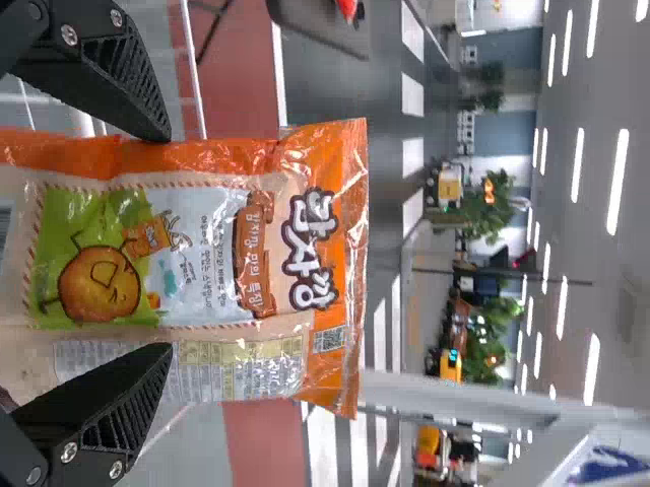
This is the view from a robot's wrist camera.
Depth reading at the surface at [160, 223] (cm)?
16 cm.
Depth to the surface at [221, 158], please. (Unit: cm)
16 cm.
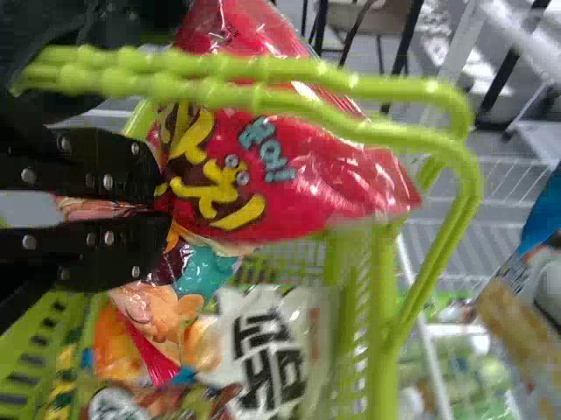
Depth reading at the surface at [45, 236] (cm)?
10 cm.
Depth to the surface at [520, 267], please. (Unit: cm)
35 cm.
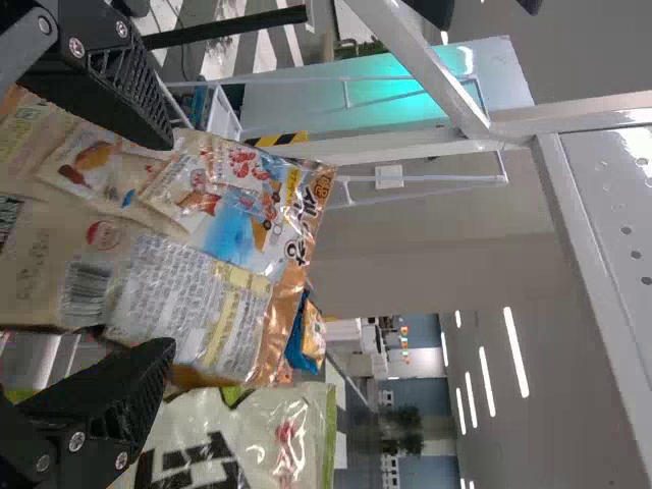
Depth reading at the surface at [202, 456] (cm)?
19 cm.
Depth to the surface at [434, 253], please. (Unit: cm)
160 cm.
